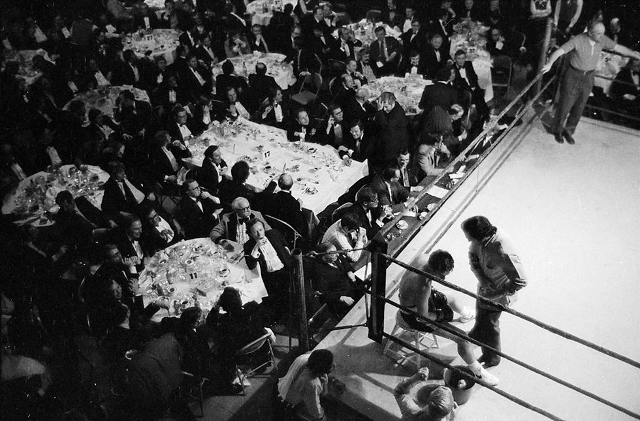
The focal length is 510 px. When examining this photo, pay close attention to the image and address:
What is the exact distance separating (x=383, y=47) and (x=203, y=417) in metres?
7.05

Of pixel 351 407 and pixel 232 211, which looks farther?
pixel 232 211

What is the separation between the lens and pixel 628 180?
5828 millimetres

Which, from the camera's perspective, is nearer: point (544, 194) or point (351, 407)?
point (351, 407)

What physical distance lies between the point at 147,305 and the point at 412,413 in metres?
2.57

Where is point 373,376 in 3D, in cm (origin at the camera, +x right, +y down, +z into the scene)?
(41, 128, 392)

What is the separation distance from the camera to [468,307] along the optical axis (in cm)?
435

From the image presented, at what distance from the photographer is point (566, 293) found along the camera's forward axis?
4504 millimetres

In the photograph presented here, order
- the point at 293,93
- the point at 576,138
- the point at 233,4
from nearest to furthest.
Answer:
1. the point at 576,138
2. the point at 293,93
3. the point at 233,4

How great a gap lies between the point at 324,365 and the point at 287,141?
3934mm

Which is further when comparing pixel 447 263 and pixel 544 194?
pixel 544 194

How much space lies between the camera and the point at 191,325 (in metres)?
4.41

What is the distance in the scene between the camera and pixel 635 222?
17.3 ft

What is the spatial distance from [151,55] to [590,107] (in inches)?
283

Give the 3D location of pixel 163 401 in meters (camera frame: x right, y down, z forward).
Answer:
(-1.33, 1.62, 4.33)

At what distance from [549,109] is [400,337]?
4.57 meters

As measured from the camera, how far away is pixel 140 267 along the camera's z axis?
511 cm

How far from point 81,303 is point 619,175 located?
5956 mm

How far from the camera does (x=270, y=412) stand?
468 centimetres

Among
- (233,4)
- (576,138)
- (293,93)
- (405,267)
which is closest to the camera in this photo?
(405,267)

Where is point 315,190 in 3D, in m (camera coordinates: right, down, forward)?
(-0.05, -0.23, 5.99)

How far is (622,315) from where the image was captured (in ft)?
14.1

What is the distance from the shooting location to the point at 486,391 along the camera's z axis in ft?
12.4
